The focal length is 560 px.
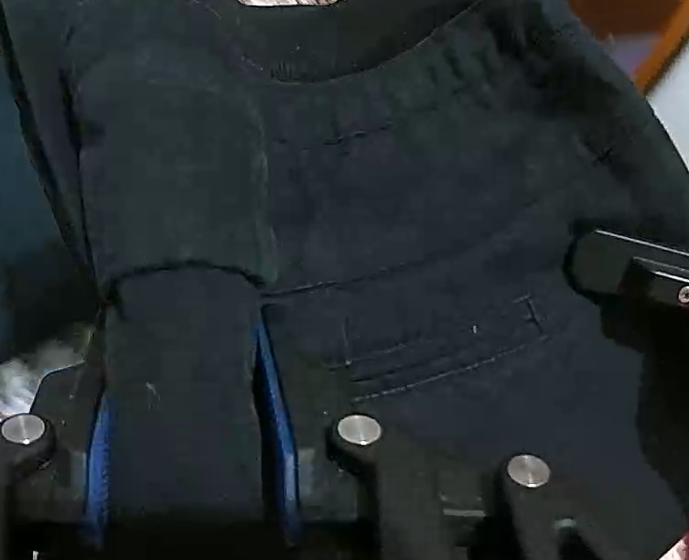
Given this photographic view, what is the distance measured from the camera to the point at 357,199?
0.512 ft

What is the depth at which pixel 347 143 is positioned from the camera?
0.16 m

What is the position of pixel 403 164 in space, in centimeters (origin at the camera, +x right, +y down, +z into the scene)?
(1.8, -3.3, 16.2)

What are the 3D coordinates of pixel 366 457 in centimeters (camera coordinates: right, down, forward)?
(0.4, 2.6, 7.9)

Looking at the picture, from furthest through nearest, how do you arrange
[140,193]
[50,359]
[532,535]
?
[50,359] → [140,193] → [532,535]

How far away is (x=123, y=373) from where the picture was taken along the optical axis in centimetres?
9.2

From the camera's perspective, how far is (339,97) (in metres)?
0.16

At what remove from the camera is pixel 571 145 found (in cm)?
17.7

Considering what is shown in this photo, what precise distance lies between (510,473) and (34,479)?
68 millimetres

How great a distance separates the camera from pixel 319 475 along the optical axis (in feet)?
0.26

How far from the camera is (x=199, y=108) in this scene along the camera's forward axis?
0.12m

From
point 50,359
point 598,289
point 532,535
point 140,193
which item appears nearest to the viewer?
point 532,535

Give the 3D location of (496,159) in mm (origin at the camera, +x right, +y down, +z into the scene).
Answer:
(49, -35, 170)

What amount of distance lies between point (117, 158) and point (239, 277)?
3.5 centimetres

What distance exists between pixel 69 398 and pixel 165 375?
0.055ft

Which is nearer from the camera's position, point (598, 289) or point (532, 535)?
point (532, 535)

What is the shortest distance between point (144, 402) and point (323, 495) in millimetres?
35

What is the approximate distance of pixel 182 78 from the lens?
118 mm

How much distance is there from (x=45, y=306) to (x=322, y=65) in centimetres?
19.9

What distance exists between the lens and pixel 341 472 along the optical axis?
8.0cm

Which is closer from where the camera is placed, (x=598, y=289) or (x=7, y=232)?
(x=598, y=289)

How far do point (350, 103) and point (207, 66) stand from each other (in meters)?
0.05

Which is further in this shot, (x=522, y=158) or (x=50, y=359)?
(x=50, y=359)
